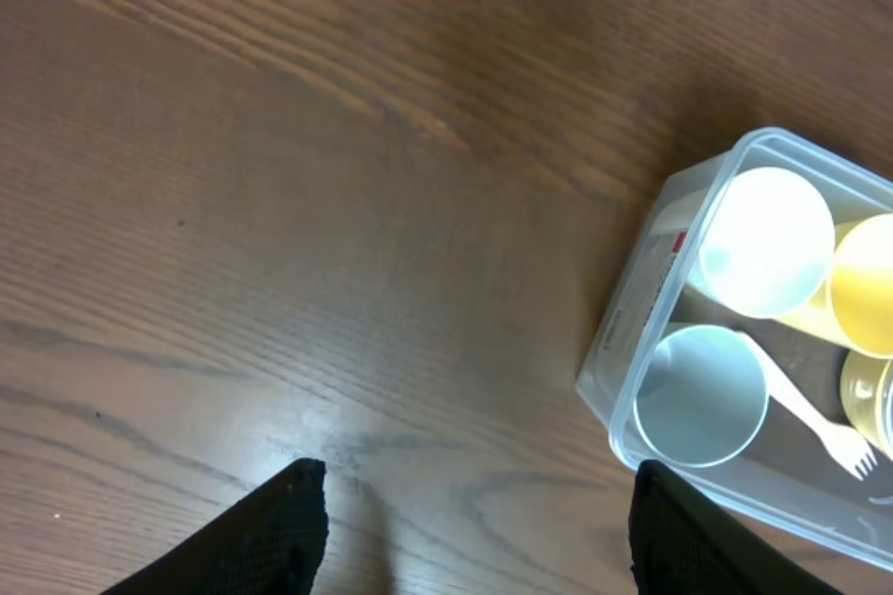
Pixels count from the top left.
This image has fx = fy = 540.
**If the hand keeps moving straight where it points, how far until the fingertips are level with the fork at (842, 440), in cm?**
Approx. 23.0 cm.

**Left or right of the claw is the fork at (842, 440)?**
I'd say right.

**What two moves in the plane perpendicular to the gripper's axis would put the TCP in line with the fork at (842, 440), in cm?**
Move the gripper 26.9 cm to the right and 18.9 cm down.

